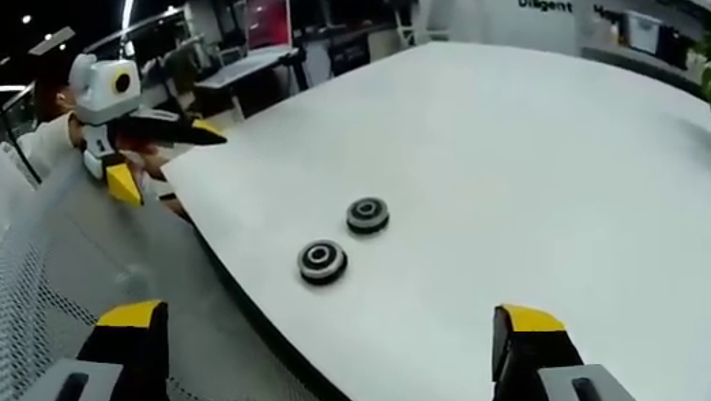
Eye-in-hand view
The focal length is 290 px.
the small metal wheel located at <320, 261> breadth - 1.7 inches
